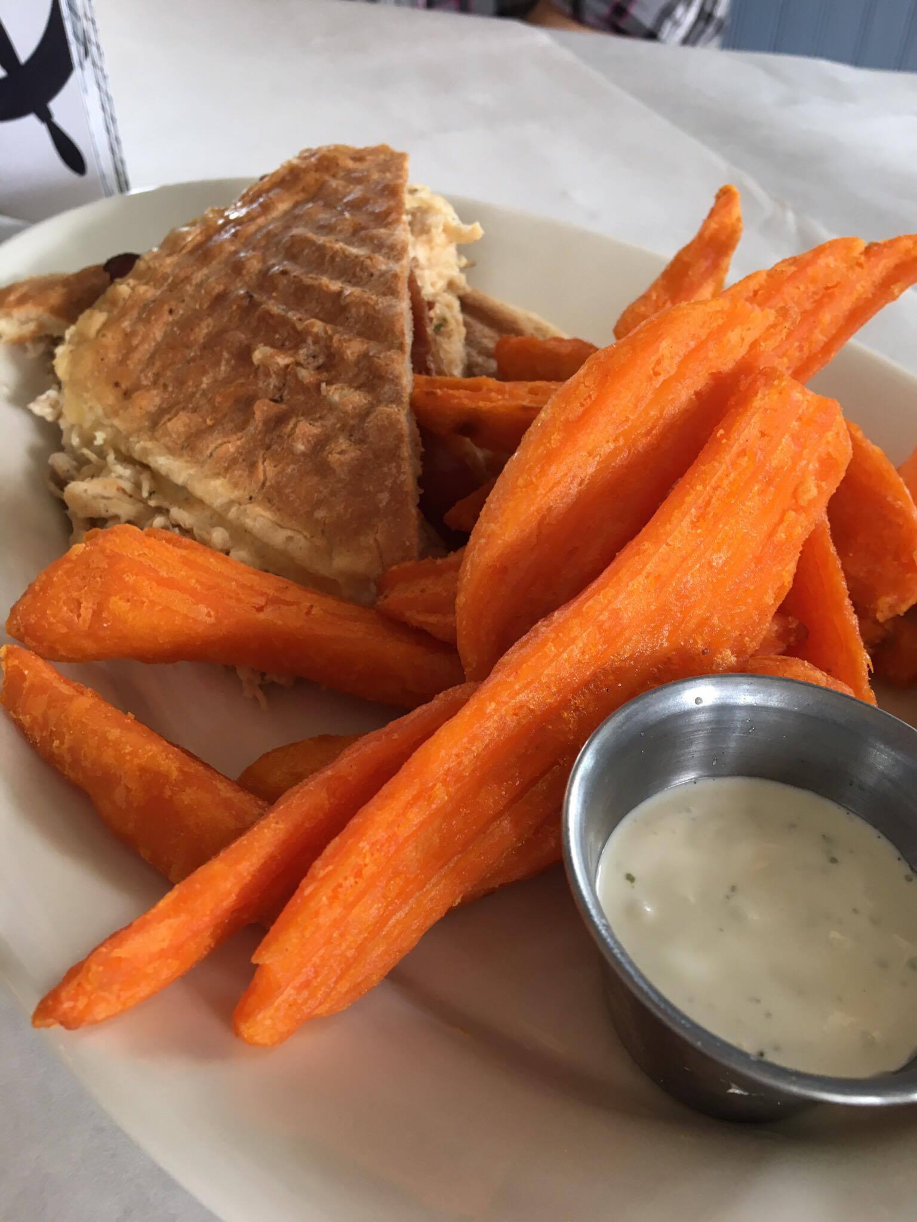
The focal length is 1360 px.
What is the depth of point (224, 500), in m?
0.222
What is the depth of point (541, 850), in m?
0.181
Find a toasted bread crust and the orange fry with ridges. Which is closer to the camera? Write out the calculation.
Toasted bread crust: pixel (273, 366), depth ~ 22.9 cm
Orange fry with ridges: pixel (557, 704), depth ~ 17.2 cm
Depths: 17.2 < 22.9
Answer: orange fry with ridges
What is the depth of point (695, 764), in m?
0.180
